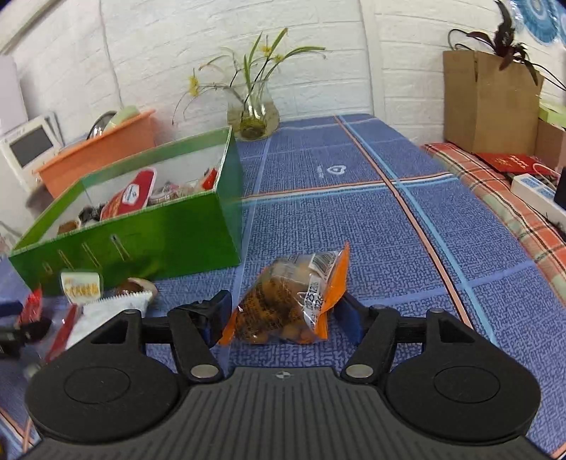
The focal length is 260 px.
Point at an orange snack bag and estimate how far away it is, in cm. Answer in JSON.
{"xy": [287, 304], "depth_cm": 11.9}
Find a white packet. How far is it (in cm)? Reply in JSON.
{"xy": [97, 312], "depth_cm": 16.0}
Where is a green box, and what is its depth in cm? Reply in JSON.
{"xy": [193, 234], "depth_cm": 18.7}
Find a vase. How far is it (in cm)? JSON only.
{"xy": [252, 114], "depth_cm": 49.1}
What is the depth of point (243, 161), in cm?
41.7
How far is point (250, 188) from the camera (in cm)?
32.6
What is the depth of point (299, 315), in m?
0.117
